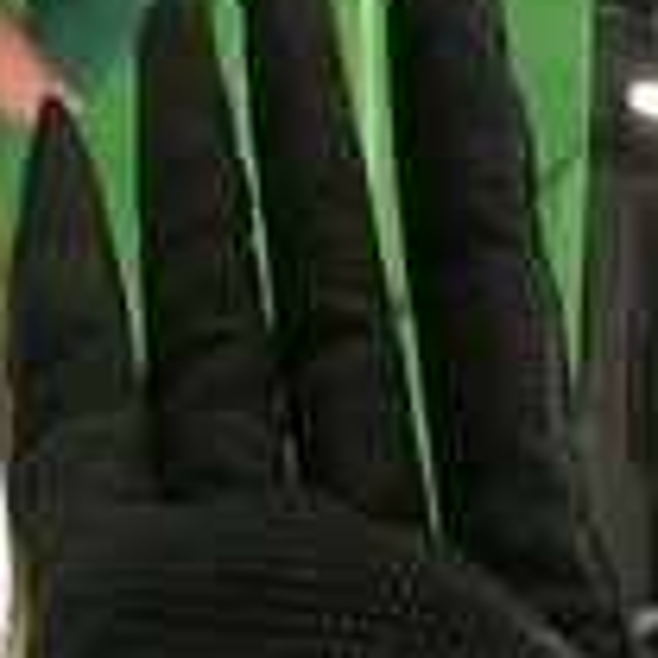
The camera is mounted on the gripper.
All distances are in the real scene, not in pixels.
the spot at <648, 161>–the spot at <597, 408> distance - 58.1 centimeters
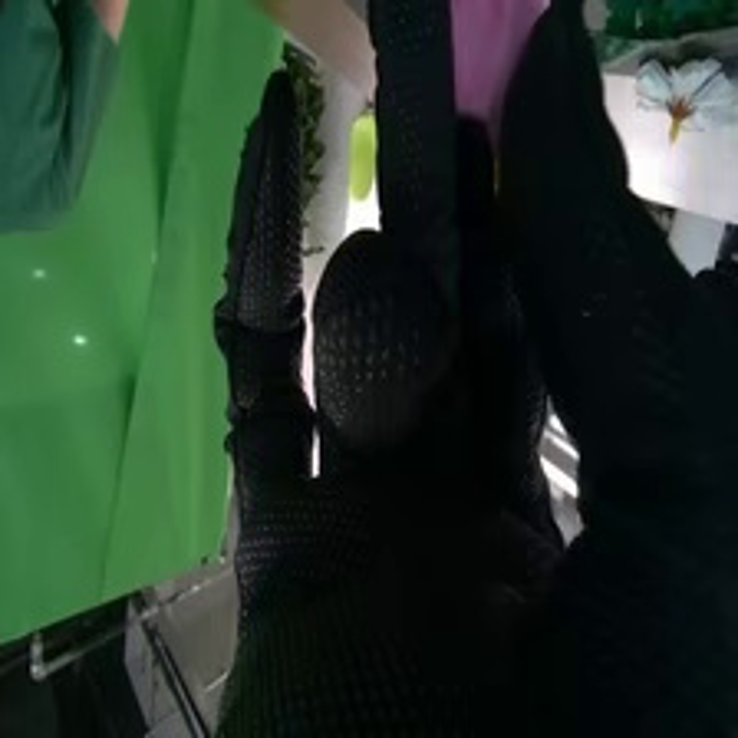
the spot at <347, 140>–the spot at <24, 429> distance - 246.4 centimeters
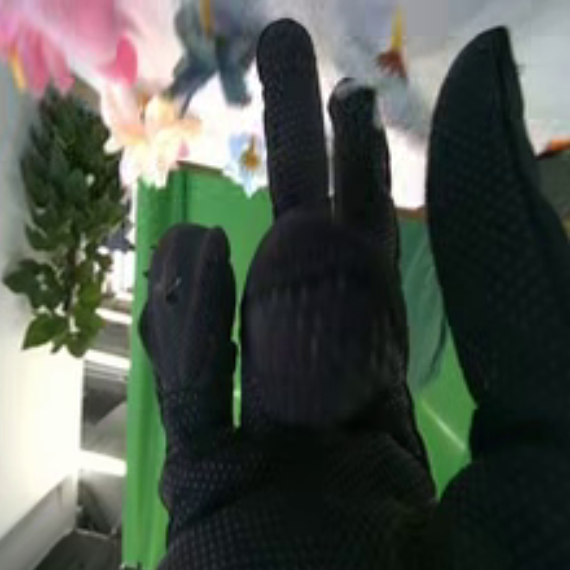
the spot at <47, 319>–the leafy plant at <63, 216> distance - 45.9 centimeters
